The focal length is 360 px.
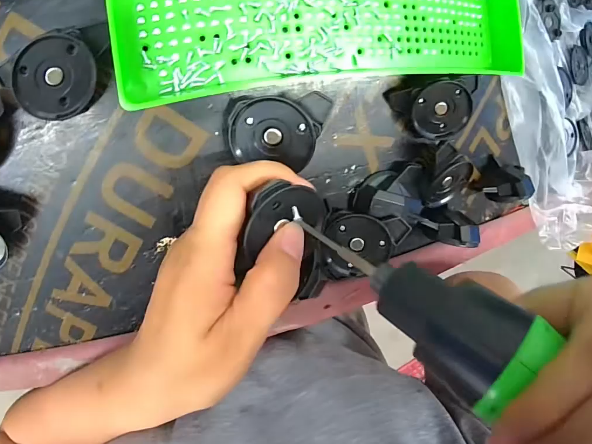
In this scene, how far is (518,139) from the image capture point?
0.259 m

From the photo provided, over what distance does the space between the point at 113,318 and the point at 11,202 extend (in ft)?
0.314

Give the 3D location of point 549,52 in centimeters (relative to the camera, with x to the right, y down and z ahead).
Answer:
(21.1, -13.4, 21.6)

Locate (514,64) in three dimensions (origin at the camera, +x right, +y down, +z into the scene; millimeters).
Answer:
(169, -117, 217)

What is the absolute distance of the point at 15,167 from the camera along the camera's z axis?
0.148 meters

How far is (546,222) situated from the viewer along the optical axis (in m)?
0.296

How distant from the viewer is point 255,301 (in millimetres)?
144

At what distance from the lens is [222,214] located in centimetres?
14.6

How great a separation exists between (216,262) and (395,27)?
163 millimetres

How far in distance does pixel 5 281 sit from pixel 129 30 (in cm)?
16.5

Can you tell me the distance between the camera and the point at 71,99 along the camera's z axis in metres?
0.139

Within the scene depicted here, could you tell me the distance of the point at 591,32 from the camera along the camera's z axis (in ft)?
0.855

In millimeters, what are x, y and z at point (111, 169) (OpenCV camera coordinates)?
(-98, -28, 171)

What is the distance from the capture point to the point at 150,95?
0.152 meters

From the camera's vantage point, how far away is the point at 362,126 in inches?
8.38
